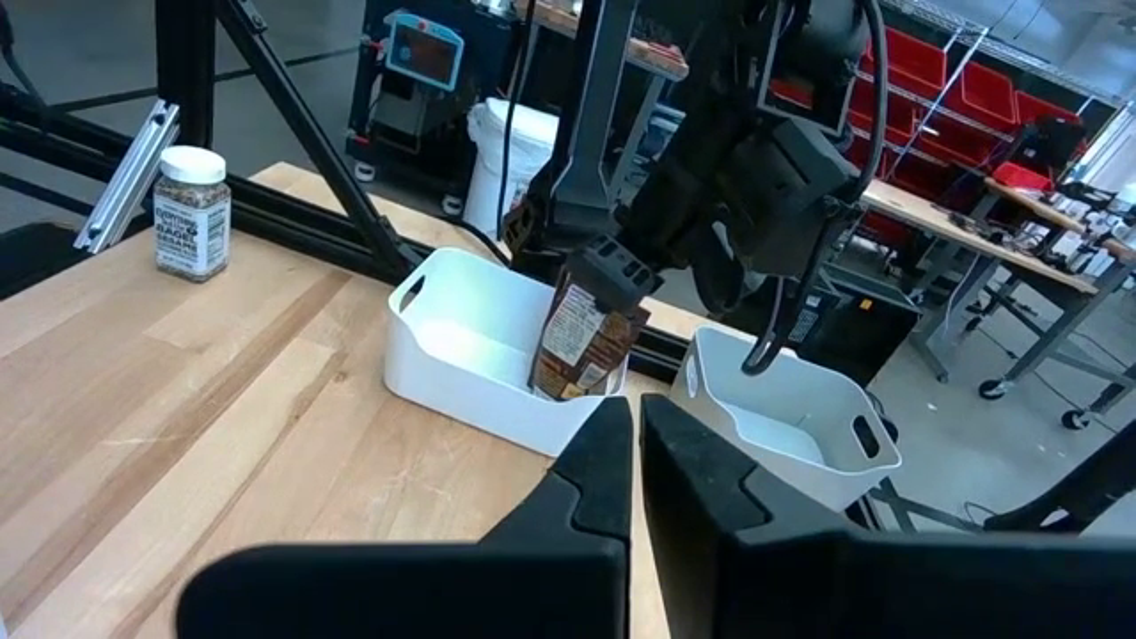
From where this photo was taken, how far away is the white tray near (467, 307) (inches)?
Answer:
22.6
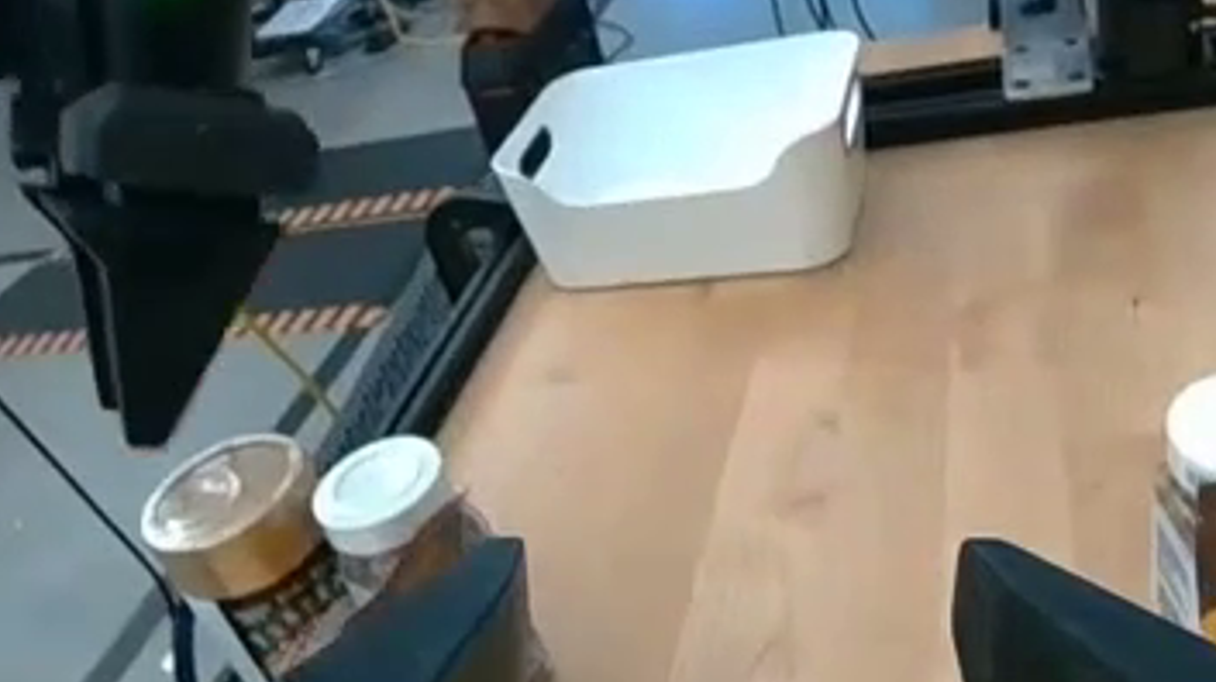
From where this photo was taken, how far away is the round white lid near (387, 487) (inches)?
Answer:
14.1
